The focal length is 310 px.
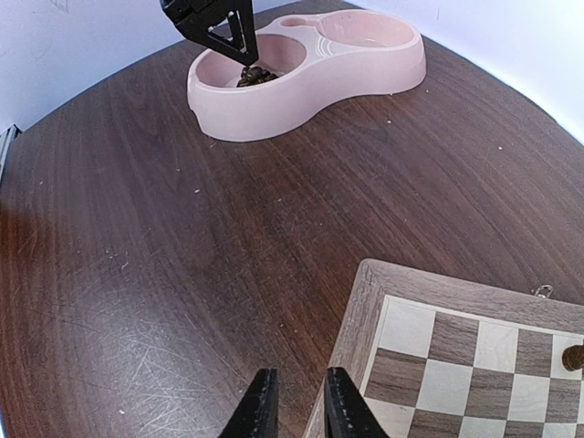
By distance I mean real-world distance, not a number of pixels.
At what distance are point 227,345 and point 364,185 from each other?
0.543 feet

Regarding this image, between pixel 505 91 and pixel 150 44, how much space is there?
580mm

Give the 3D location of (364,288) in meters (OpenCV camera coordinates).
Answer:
(0.041, 0.044, 0.183)

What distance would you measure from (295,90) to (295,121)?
0.03 meters

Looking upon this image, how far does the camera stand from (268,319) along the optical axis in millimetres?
202

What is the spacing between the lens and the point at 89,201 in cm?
27.9

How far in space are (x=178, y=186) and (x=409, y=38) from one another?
318mm

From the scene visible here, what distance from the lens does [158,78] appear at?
404 millimetres

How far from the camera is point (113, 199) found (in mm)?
276

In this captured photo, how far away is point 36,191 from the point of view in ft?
0.99

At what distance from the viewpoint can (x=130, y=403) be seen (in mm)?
171

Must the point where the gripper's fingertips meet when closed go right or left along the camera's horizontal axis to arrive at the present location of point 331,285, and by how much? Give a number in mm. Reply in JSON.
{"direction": "right", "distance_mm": 23}

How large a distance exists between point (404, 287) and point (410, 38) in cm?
30.7

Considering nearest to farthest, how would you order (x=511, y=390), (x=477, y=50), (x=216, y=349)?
(x=511, y=390)
(x=216, y=349)
(x=477, y=50)

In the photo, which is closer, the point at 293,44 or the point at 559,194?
the point at 559,194

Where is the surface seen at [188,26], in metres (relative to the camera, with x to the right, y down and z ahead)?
(-0.087, -0.154, 0.208)

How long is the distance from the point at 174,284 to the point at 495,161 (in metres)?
0.31

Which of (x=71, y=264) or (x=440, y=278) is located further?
(x=71, y=264)

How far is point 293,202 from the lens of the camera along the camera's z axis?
0.25 metres

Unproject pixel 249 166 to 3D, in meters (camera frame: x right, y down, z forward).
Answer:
(-0.043, -0.046, 0.280)

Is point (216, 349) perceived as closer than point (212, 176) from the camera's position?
Yes

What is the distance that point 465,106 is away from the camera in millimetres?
309

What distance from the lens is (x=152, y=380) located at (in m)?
0.18

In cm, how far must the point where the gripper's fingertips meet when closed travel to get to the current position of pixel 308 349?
10.2

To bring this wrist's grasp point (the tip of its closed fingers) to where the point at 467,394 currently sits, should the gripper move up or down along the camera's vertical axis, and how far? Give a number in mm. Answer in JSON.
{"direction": "down", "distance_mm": 48}

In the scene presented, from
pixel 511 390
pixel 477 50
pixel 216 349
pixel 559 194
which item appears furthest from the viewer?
pixel 477 50

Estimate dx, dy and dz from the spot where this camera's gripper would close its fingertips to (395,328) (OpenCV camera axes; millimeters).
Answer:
(56, 11, 75)
